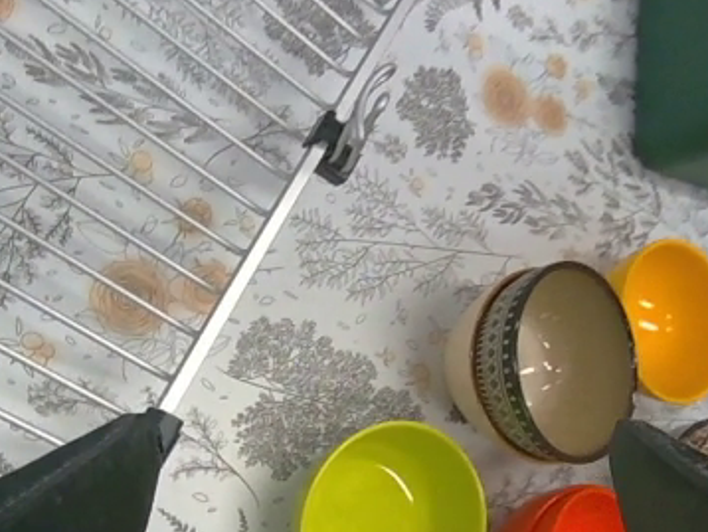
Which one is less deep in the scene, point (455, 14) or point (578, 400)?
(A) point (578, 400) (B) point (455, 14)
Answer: (A)
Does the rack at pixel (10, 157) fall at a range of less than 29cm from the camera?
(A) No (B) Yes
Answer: (A)
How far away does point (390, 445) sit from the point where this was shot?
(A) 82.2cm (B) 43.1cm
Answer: (B)
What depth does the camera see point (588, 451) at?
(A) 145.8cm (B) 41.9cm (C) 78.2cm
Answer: (B)
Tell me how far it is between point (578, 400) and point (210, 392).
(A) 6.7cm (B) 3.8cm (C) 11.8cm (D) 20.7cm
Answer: (D)
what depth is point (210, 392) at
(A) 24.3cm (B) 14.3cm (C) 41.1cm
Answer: (C)
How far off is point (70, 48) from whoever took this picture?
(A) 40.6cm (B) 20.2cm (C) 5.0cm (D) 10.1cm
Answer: (A)
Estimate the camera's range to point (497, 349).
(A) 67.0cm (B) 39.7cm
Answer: (B)
